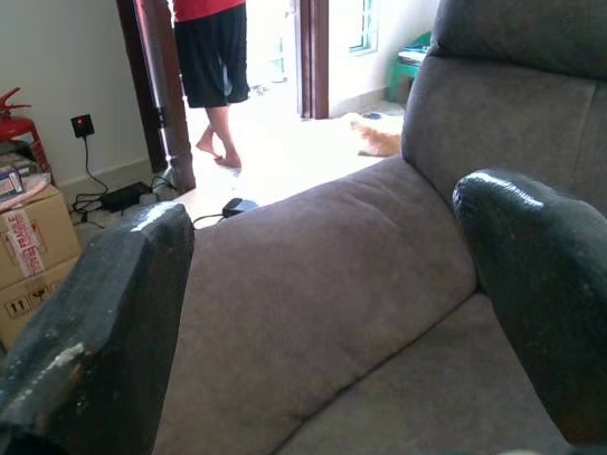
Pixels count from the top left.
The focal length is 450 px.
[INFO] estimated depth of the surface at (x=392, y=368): 0.54 metres
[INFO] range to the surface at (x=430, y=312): 0.60 metres
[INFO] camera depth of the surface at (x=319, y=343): 0.49 metres
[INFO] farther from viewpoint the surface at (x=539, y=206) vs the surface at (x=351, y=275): the surface at (x=351, y=275)
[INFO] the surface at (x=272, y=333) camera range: 0.47 metres
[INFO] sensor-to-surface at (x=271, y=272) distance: 0.51 metres
